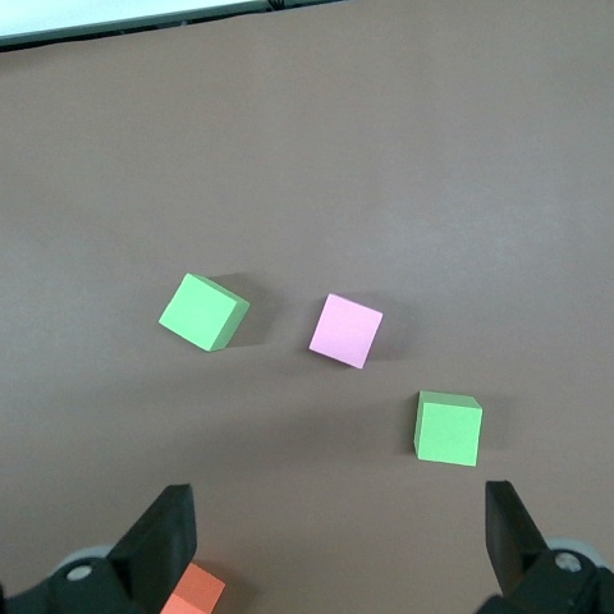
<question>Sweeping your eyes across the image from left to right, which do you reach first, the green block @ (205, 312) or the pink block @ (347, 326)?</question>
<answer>The green block.</answer>
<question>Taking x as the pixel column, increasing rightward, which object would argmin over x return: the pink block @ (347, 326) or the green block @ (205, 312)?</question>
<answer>The green block.</answer>
